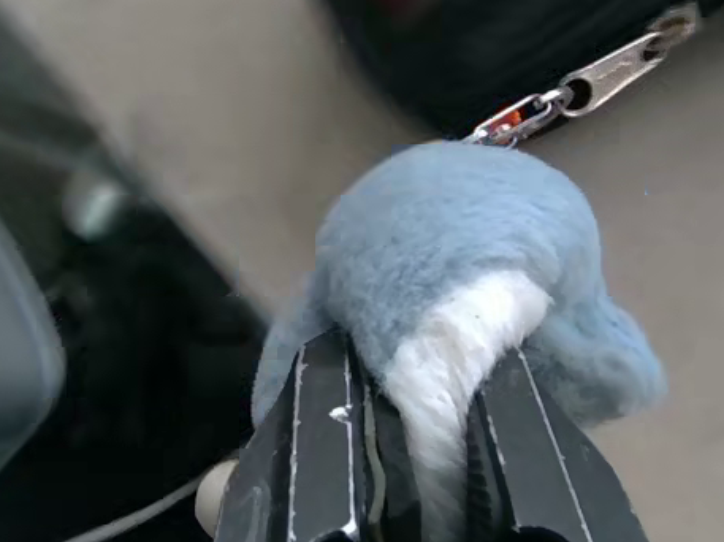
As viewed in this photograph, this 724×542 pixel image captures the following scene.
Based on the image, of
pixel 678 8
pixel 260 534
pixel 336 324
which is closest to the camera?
pixel 260 534

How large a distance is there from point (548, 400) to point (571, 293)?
18mm

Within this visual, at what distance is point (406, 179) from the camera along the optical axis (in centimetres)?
8.6

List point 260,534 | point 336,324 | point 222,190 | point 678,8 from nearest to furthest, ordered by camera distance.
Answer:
point 260,534
point 336,324
point 678,8
point 222,190

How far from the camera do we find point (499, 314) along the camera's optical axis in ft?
0.238

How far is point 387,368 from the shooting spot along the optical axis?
0.232 ft

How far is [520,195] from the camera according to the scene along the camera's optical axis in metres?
0.081

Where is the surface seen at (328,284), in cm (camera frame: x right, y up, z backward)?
(-0.5, -0.2, -8.6)

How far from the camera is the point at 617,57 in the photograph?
136 mm

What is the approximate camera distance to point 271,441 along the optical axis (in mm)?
66

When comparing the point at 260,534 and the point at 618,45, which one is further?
the point at 618,45

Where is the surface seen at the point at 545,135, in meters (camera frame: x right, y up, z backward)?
(0.041, 0.031, -0.143)

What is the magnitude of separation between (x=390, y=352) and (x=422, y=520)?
0.72 inches

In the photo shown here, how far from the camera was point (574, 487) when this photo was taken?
62 mm

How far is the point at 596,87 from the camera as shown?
0.460ft

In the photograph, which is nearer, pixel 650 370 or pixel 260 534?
pixel 260 534

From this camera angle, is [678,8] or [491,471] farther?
[678,8]

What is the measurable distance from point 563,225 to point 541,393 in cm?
2.3

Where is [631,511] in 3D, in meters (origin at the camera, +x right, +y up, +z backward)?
(0.026, -0.023, -0.062)

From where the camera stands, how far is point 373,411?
0.070 metres

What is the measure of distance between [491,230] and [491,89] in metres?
0.079

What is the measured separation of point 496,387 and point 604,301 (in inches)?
1.06
